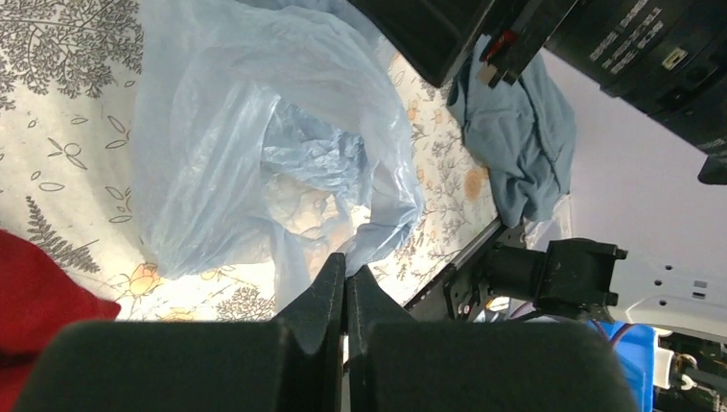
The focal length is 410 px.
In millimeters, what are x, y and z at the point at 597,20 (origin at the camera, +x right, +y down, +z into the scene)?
(87, -69, 155)

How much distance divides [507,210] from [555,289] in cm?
13.3

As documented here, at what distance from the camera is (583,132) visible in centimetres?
68.4

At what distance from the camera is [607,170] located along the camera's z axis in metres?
0.69

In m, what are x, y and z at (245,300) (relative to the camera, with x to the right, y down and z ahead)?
(-0.081, 0.064, 0.280)

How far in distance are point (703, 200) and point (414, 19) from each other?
65.4cm

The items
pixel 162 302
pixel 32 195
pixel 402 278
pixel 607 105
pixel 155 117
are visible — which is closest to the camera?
pixel 32 195

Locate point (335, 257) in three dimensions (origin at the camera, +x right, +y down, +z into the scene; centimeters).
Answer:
(-0.9, 1.7, 13.6)

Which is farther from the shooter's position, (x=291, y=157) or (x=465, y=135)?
(x=465, y=135)

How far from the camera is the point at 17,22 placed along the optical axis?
0.602 feet

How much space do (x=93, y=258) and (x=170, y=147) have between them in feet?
0.23

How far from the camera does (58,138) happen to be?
0.20 m

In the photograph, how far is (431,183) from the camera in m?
0.43

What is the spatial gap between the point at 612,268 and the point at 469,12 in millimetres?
356

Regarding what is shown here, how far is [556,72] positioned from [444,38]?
0.58 meters

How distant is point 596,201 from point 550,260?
0.33 metres

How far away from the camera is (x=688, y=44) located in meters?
0.15

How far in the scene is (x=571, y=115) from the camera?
0.56 m

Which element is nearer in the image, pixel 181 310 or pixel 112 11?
pixel 112 11

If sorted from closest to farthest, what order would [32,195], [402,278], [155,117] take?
[32,195] → [155,117] → [402,278]

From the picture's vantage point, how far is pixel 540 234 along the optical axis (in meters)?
0.66

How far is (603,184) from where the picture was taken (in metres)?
0.70

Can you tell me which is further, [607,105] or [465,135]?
[607,105]
